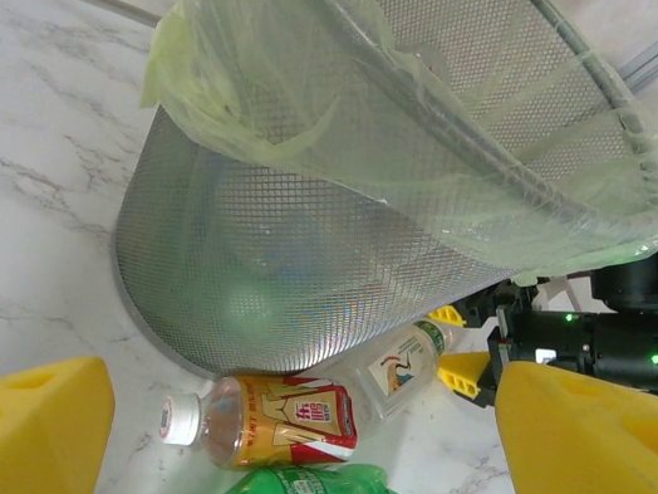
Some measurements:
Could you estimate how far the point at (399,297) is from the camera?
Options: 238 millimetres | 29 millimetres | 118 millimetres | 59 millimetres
238 millimetres
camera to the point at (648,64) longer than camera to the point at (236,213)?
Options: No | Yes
Yes
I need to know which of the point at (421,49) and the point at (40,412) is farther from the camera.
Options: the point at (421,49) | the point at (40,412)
the point at (421,49)
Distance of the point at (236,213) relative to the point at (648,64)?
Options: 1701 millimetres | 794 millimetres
794 millimetres
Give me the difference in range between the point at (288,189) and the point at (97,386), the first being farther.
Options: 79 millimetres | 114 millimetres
114 millimetres
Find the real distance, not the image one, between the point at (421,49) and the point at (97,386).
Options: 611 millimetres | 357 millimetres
357 millimetres
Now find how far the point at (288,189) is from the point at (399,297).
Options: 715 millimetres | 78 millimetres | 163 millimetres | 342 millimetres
78 millimetres
